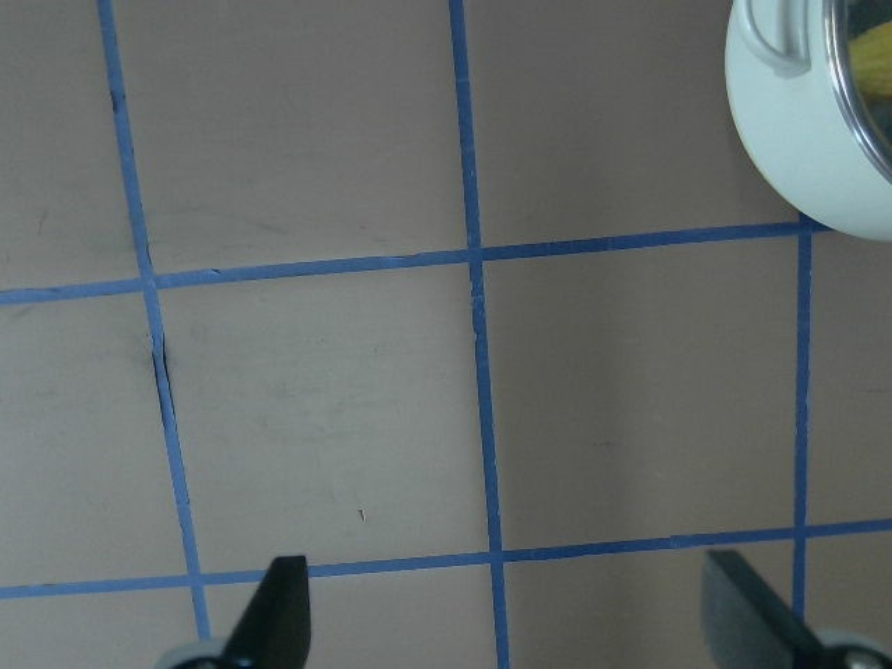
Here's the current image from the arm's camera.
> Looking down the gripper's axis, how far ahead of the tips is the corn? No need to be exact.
24cm
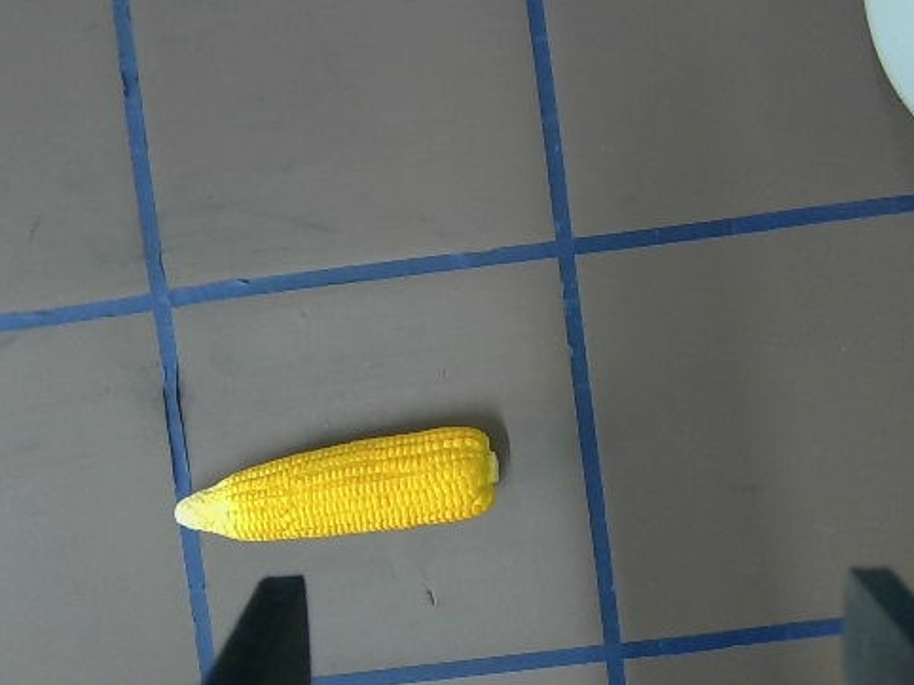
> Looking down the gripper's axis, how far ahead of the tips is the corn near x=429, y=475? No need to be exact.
30cm
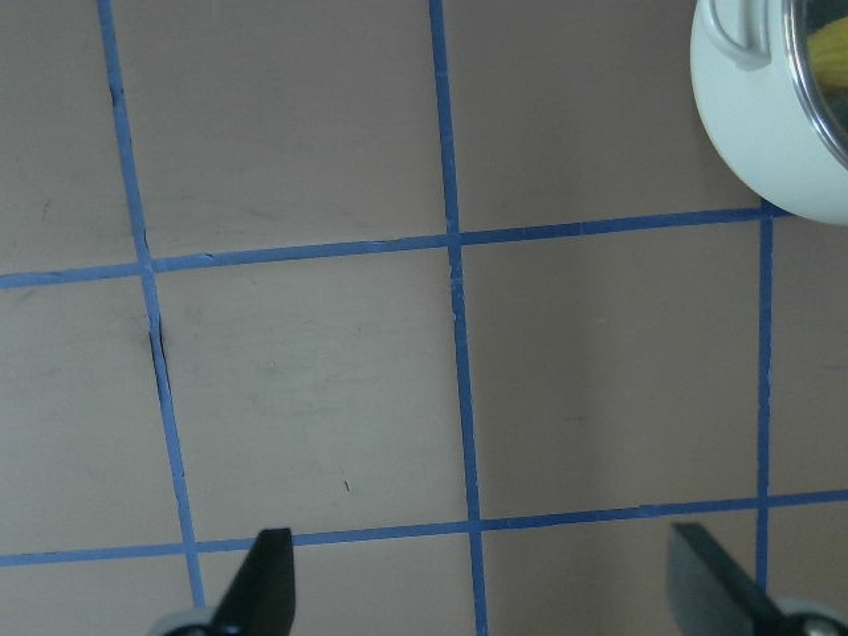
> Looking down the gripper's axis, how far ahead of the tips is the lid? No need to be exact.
25cm
